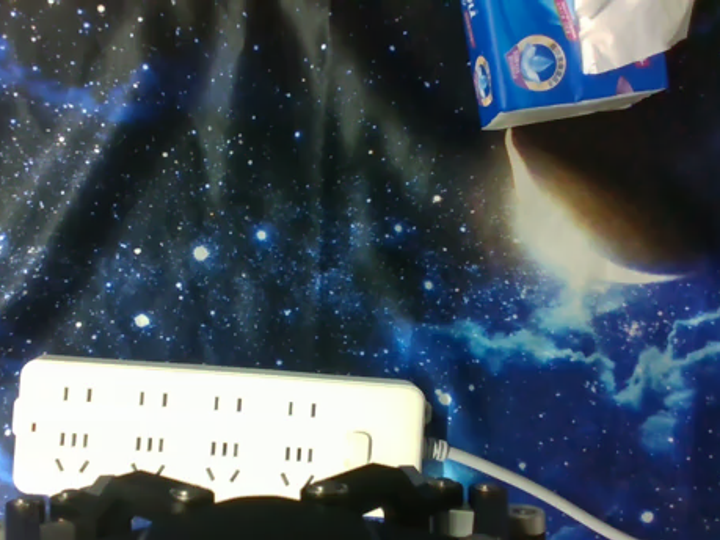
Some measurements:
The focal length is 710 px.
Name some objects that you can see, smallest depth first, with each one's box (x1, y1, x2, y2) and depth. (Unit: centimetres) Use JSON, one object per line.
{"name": "blue tissue pack", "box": [461, 0, 668, 130], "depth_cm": 37.3}
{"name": "white power strip", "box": [13, 356, 431, 502], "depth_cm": 38.4}

